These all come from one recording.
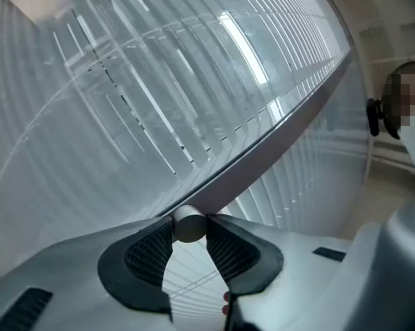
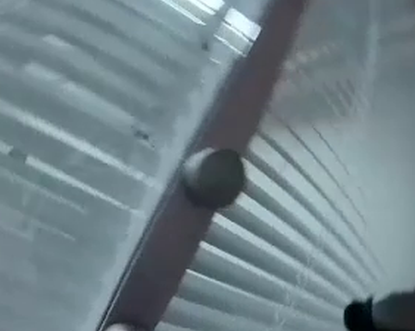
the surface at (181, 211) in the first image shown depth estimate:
9.5 cm.
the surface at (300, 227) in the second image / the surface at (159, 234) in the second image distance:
14.3 cm.
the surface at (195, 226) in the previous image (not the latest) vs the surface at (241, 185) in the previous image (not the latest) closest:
The surface at (195, 226) in the previous image (not the latest).
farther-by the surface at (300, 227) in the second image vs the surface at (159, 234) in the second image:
9.8 cm.
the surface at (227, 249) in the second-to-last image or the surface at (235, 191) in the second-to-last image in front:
The surface at (227, 249) in the second-to-last image.
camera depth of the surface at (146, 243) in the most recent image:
9.1 cm.
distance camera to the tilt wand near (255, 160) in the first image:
11.8 cm.
